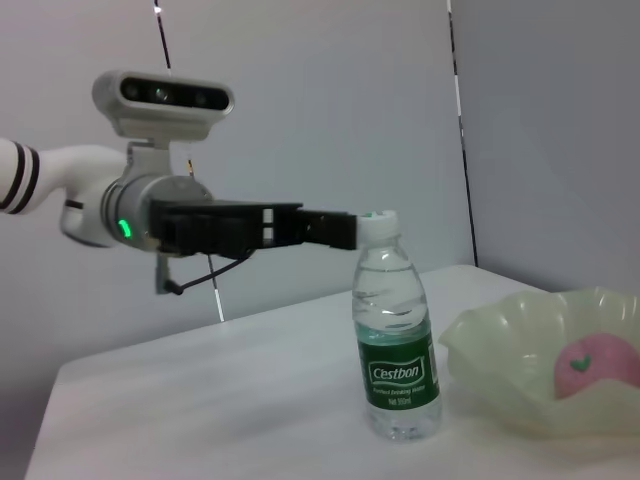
**narrower than 0.11m, the upright bottle at (398,341)? (yes/no)**
Yes

**Compute the real length of the upright bottle at (398,341).**
Roughly 0.179m

**dist the fruit plate at (501,355) to the upright bottle at (398,341)?**
Roughly 0.145m

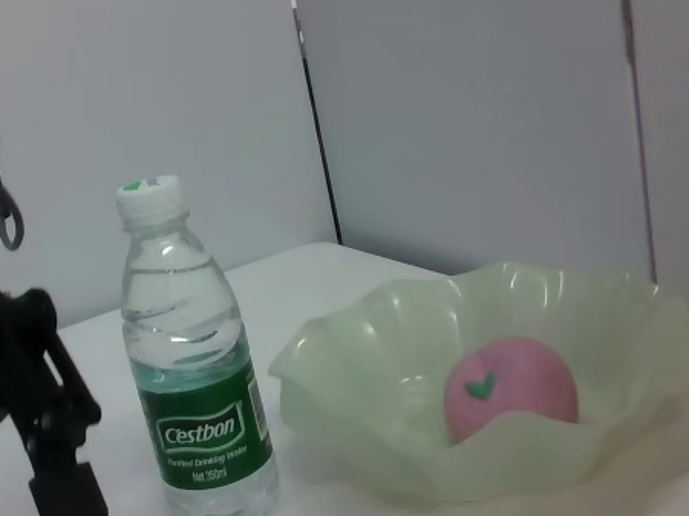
**narrower than 0.12m, the green label at (187,388)? (yes/no)**
Yes

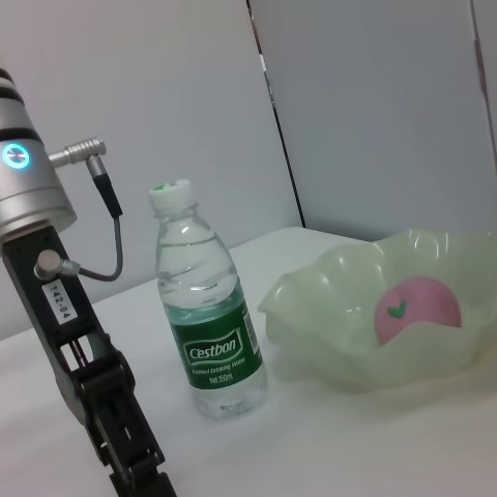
**narrower than 0.09m, the bottle at (207,322)? (yes/no)**
Yes

